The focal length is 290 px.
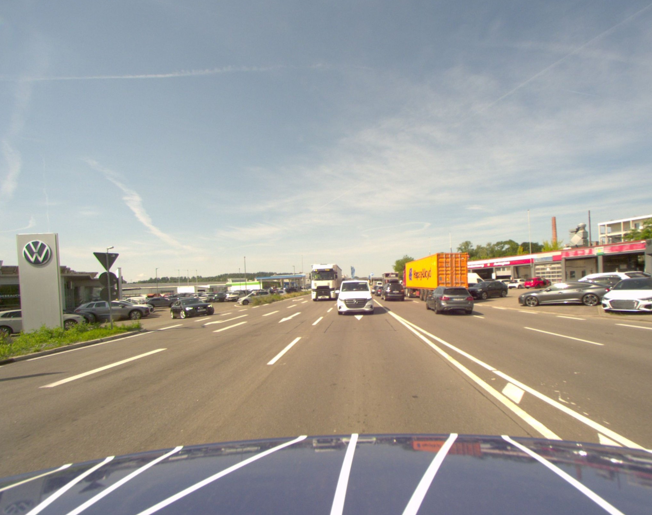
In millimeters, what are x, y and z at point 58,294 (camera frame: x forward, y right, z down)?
(11857, -9786, 1457)

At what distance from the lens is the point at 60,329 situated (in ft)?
38.6

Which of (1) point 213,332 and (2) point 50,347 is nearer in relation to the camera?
(2) point 50,347

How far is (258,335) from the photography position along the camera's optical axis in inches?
420

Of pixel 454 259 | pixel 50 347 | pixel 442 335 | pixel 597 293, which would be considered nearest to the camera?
pixel 442 335

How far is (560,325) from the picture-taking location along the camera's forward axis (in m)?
10.5

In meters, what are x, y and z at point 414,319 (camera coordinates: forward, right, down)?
(13.03, 4.18, 2.89)

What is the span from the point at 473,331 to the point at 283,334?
6775mm

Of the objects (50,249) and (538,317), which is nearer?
(50,249)

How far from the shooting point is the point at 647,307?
1063cm

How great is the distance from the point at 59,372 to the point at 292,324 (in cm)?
765

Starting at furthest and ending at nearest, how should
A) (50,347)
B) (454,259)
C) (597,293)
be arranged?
(454,259), (597,293), (50,347)

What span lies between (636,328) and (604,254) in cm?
3428

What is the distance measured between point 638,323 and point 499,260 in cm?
5132

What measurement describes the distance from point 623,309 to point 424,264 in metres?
15.2

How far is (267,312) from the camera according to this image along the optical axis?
20.7 meters

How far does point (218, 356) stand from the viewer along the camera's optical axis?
7.50 m

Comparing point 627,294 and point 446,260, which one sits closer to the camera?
point 627,294

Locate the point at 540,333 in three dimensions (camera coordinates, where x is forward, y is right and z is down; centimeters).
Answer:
(896, 723, 253)

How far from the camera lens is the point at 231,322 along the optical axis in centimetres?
1546

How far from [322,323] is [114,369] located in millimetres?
7502

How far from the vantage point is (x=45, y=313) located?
11785mm

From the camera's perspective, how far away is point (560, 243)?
58.7m
